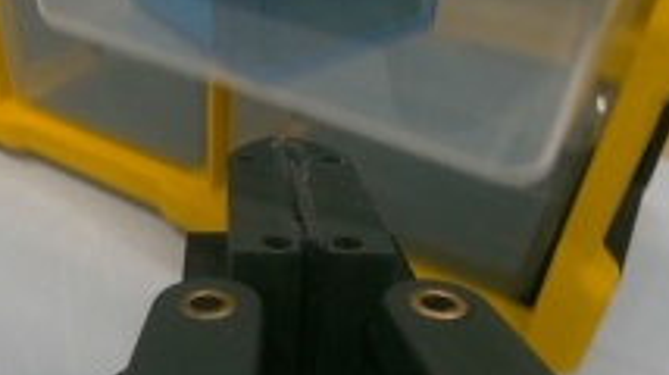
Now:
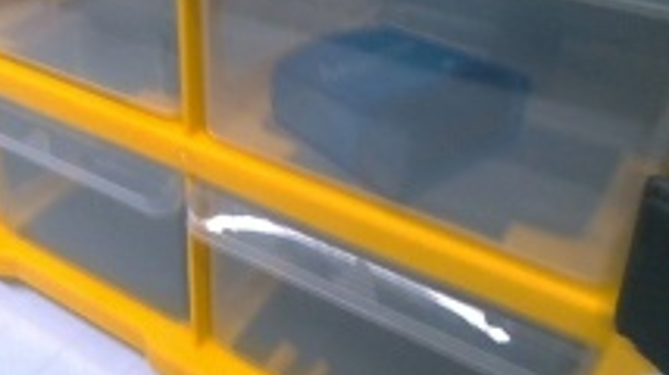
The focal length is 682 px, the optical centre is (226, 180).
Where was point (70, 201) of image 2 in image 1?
[88, 48]
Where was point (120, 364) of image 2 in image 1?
[133, 222]
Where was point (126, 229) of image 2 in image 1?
[145, 68]
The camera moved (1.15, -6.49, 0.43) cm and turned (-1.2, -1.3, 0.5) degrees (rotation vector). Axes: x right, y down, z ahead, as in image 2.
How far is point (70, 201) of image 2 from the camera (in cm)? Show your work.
In image 1: (88, 48)
Lens distortion: small
Without the rotation = (88, 48) rotated by (1.2, 1.3, -0.5) degrees = (102, 35)
Shift in y = 35 - 201 = -166 px
Pixels from centre = 35 - 180 = -145 px
Depth = (focal length · move down - pixels from centre · move ahead) / shift = (682 · (-6.49) - (-145) · 0.43) / (-166) = (-4426.18 - (-62.35)) / (-166) = -4363.83 / (-166) = 26.3 cm
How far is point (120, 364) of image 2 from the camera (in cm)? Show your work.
In image 1: (133, 222)
Lens distortion: small
Without the rotation = (133, 222) rotated by (1.2, 1.3, -0.5) degrees = (149, 208)
Shift in y = 208 - 364 = -156 px
Pixels from centre = 208 - 180 = 28 px
Depth = (focal length · move down - pixels from centre · move ahead) / shift = (682 · (-6.49) - 28 · 0.43) / (-156) = (-4426.18 - 12.04) / (-156) = -4438.22 / (-156) = 28.5 cm
